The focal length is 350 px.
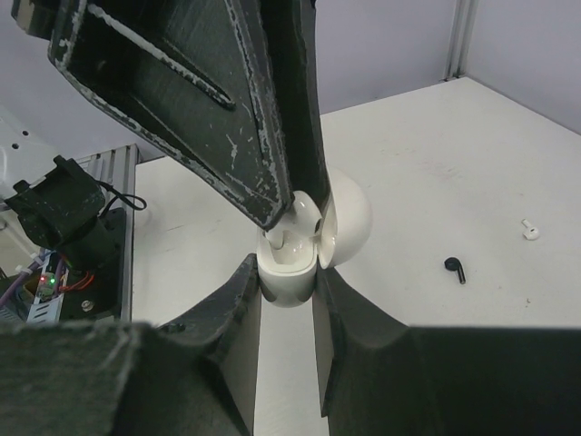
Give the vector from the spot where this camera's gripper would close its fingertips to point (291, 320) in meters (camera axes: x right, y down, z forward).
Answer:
(0.001, 0.089, 0.231)

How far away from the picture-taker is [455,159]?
21.54 inches

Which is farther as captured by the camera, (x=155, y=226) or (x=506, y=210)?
(x=155, y=226)

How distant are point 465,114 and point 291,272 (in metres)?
0.649

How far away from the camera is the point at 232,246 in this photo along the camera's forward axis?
0.470m

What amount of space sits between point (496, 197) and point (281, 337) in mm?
343

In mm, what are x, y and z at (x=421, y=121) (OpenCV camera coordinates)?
(236, -180, 639)

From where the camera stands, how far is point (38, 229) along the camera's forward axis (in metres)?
0.381

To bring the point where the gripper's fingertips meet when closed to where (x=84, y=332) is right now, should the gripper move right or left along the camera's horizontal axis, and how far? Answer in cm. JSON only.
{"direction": "left", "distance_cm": 1.9}

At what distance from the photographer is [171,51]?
0.336 feet

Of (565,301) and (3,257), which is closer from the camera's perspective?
(565,301)

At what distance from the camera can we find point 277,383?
0.333 m

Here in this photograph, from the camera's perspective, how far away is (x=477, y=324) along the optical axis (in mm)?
351

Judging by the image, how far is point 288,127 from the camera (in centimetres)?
12.1

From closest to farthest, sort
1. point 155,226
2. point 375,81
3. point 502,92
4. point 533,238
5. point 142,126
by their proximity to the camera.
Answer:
point 142,126 < point 533,238 < point 155,226 < point 502,92 < point 375,81

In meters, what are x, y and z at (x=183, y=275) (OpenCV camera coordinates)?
(-0.136, 0.069, 0.443)

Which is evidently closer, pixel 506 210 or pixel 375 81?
pixel 506 210

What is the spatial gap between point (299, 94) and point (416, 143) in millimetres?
520

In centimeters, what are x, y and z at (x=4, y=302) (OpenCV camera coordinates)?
(-35.9, 10.2, 43.7)

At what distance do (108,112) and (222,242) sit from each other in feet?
1.238

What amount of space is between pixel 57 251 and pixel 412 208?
45.6 centimetres

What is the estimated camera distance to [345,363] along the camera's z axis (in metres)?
0.065

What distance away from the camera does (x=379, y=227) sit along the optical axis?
0.462m

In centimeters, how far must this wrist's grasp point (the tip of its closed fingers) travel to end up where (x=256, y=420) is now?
22.9

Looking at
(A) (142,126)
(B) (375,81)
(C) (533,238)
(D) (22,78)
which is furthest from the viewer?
(B) (375,81)

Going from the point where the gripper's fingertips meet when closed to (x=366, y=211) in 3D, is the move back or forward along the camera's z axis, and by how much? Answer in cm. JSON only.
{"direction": "back", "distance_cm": 3.4}

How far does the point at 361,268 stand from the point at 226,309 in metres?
0.345
